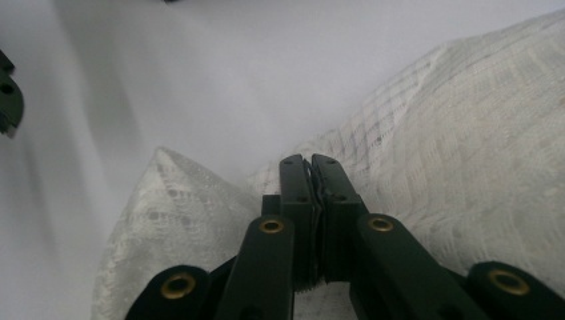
Depth check: which is nearer the camera, the point at (301, 19) or the point at (39, 135)? Answer: point at (39, 135)
How far do you reckon the bag located at (455, 134) is from the point at (333, 70) (mm)? Just the number. Answer: 79
Quick one: how much further out is the point at (396, 62) than the point at (31, 263) (mm)? Just the number. Answer: 63
